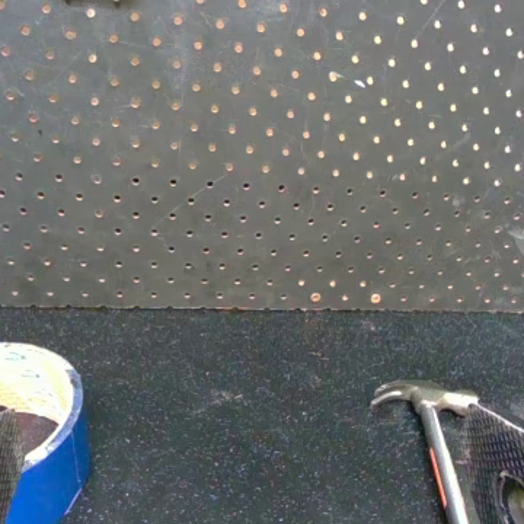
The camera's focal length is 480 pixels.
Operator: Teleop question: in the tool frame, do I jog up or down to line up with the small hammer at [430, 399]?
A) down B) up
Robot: A
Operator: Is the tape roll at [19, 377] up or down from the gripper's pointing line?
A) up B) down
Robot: B
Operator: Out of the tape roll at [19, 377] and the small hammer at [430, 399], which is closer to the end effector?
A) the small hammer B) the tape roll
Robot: B
